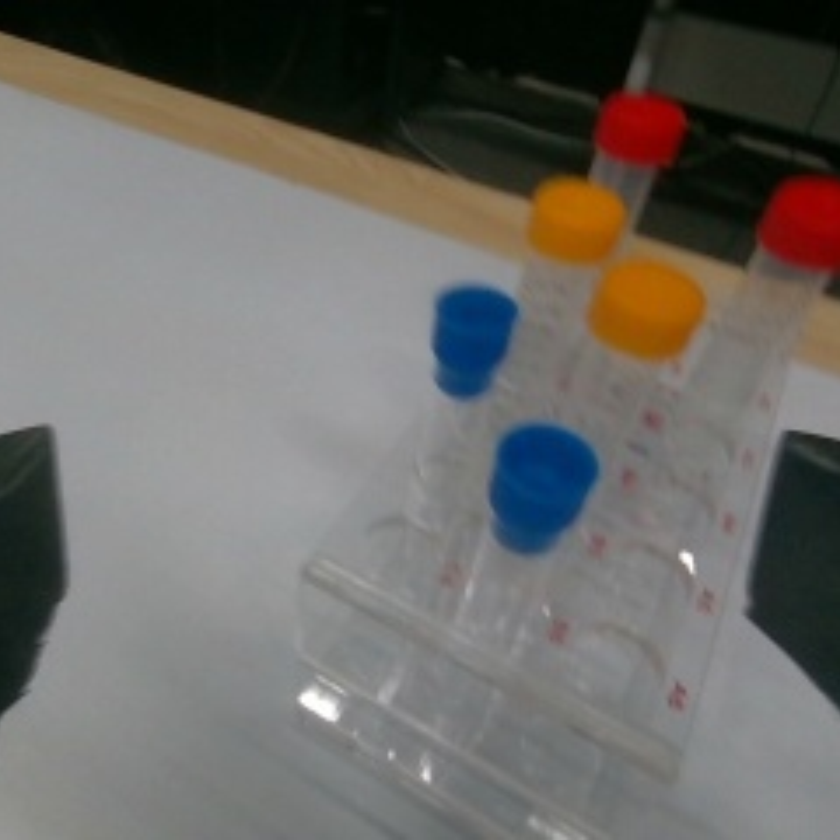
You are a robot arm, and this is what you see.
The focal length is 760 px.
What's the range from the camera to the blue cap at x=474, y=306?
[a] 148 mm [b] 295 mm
a

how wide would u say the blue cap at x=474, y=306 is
14 mm

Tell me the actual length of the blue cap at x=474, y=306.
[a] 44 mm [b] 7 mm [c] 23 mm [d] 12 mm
c

